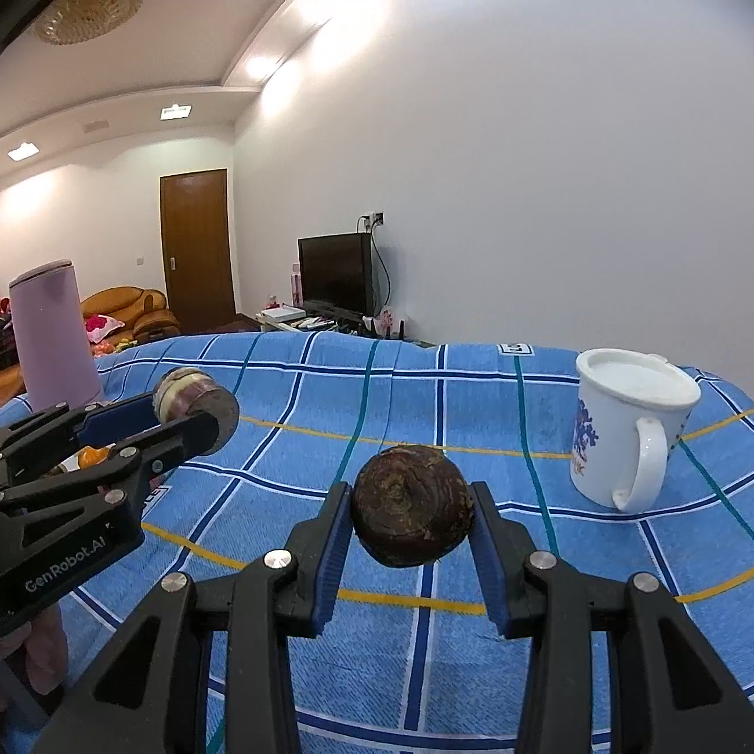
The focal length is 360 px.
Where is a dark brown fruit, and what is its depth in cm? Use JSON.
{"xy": [410, 498], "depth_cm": 10.5}
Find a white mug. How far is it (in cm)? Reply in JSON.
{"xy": [635, 401], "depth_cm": 18.4}
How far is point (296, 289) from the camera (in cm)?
241.3
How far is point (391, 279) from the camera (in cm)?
177.4
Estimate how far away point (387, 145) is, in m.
1.50
